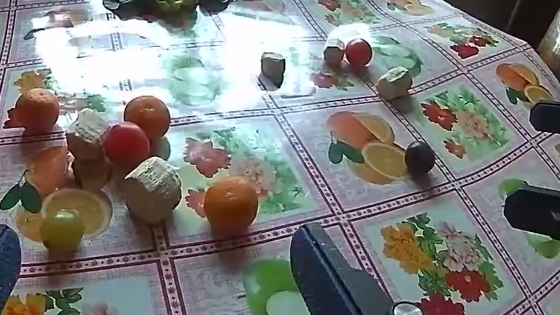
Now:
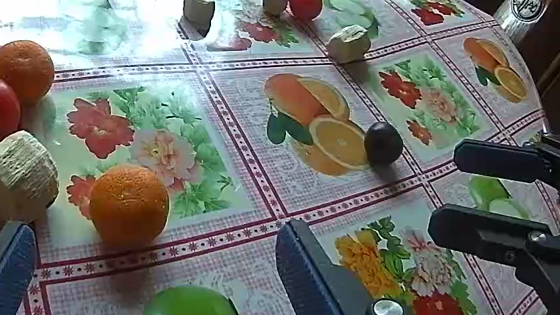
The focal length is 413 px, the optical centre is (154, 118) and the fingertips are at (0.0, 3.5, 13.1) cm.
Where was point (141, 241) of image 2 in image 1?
[239, 230]
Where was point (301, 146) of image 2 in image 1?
[355, 164]
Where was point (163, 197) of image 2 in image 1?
[254, 198]
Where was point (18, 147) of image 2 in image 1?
[154, 166]
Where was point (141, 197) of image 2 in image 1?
[240, 196]
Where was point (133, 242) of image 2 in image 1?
[234, 231]
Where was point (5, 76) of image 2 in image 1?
[136, 121]
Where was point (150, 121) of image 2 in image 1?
[242, 151]
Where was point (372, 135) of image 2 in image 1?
[410, 152]
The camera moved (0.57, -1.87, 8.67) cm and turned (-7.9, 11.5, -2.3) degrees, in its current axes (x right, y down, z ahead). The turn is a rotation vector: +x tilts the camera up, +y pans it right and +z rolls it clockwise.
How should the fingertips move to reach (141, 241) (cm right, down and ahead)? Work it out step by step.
In image 1: (239, 230)
Lens distortion: small
Without the rotation = (239, 230) rotated by (7.9, -11.5, 2.3) degrees = (150, 171)
Shift in y = 171 - 241 = -70 px
Pixels from centre = 171 - 118 = 53 px
Depth = (focal length * move down - pixels from centre * move ahead) / shift = (413 * (-1.87) - 53 * 8.67) / (-70) = (-772.31 - 459.51) / (-70) = -1231.82 / (-70) = 17.6 cm
Right of the camera ≈ -0.6 cm
Down from the camera ≈ 5.4 cm
From the fingertips = (right, down, depth) - fingertips = (-0.6, 5.4, 17.6) - (0.0, 3.5, 13.1) = (-0.6, 1.9, 4.5) cm
If I closed now, would that point be between the fingertips? no
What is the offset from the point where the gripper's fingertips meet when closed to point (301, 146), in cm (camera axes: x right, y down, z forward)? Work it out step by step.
In image 1: (355, 164)
Lens distortion: too large to triangulate
Depth by eye ≈ 24.1 cm
Right of the camera ≈ 9.0 cm
Down from the camera ≈ 1.7 cm
From the fingertips = (right, down, depth) - fingertips = (9.0, 1.7, 24.1) - (0.0, 3.5, 13.1) = (9.0, -1.8, 11.0) cm
If I closed now, would that point be between the fingertips? no
